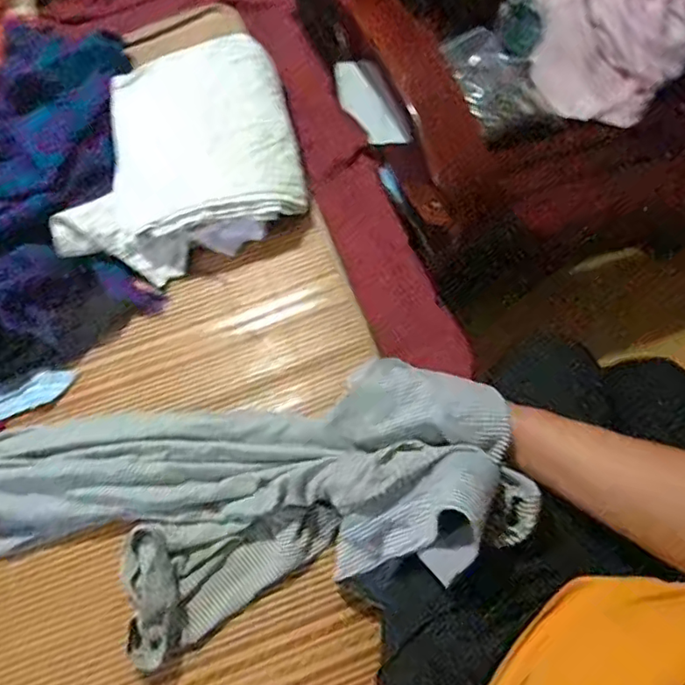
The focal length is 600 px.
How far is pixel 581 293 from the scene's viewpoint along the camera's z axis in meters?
0.87

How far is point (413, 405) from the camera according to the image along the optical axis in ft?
1.79

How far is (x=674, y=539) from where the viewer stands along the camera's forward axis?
415 millimetres

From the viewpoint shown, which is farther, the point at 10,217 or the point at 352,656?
the point at 10,217

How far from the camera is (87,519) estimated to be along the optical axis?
0.62 meters

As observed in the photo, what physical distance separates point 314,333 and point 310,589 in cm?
28.2

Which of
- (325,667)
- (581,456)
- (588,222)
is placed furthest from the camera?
(588,222)

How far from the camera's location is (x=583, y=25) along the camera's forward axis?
1.03m

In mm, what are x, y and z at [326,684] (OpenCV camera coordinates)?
(-15, 320, 562)

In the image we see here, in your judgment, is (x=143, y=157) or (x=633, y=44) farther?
(x=633, y=44)

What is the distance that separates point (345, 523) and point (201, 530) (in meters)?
0.14

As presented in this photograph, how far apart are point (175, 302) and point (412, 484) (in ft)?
1.31

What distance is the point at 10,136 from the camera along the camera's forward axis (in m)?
0.75

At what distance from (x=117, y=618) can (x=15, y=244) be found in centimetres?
44.2

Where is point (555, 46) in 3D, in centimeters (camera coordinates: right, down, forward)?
(39.0, -54.1, 108.0)

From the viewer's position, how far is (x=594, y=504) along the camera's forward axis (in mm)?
457

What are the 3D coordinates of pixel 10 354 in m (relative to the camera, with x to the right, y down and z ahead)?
(-0.386, 0.014, 0.692)

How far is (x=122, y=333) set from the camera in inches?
29.07

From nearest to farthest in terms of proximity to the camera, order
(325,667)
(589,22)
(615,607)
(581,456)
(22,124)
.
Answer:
(615,607) < (581,456) < (325,667) < (22,124) < (589,22)

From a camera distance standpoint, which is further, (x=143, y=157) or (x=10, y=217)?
(x=143, y=157)

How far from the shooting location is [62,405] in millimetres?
688

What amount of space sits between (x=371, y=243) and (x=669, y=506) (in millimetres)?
495

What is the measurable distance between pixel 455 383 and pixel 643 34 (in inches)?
32.18
